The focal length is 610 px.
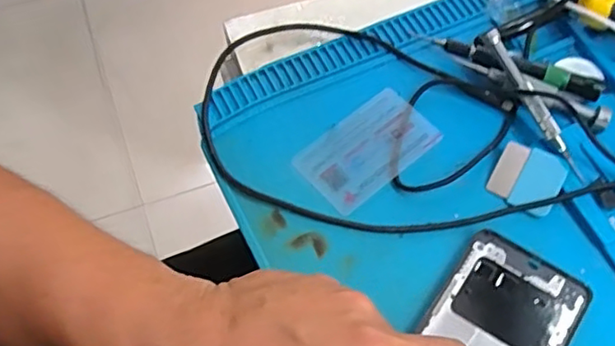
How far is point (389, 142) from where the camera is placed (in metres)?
0.39

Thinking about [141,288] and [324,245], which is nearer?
[141,288]

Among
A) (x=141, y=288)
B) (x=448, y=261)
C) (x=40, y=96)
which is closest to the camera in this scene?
(x=141, y=288)

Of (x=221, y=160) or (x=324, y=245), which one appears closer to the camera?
(x=324, y=245)

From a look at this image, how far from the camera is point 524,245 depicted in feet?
1.16

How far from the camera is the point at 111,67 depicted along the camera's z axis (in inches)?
61.36

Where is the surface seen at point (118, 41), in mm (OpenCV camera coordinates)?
(-452, -313, 1571)

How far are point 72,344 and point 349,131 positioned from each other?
0.21 m

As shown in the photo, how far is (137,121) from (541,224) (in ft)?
4.29

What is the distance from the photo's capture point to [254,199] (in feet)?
1.25

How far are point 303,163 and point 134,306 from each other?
0.16 meters

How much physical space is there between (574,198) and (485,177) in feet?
0.18

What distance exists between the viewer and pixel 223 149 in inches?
15.98

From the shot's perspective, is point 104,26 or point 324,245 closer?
point 324,245

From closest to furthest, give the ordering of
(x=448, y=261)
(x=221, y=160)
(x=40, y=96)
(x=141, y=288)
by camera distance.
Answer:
(x=141, y=288) < (x=448, y=261) < (x=221, y=160) < (x=40, y=96)

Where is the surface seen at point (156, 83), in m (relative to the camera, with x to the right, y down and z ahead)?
(-0.360, -0.212, 1.554)

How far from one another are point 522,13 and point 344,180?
19.1 cm

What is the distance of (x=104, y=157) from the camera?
59.85 inches

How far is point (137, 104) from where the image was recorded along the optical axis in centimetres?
154.5

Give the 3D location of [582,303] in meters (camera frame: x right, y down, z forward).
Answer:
(0.157, 0.074, 0.329)

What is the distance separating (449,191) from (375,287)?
0.08 meters

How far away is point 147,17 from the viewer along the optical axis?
1.58 m

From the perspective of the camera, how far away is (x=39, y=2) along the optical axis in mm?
1625
